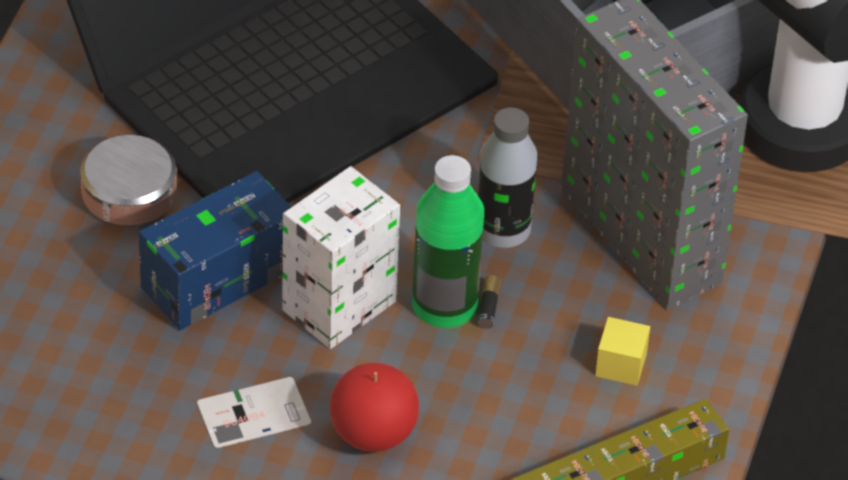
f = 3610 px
How far back from the lens is the box located at (652, 151)?
a: 3.06 meters
b: 0.86 meters
c: 1.62 meters
a
In three-dimensional space, how far apart are pixel (787, 89) and the laptop located at (275, 81)?
a: 0.86 meters
b: 0.47 meters
b
Measure pixel (147, 22) to the bottle located at (448, 247), straight line.
a: 0.42 meters
b: 1.81 meters
c: 0.87 meters
a
Give me the range from the camera to the laptop located at (275, 81).
a: 5.65 meters
b: 3.31 meters
b
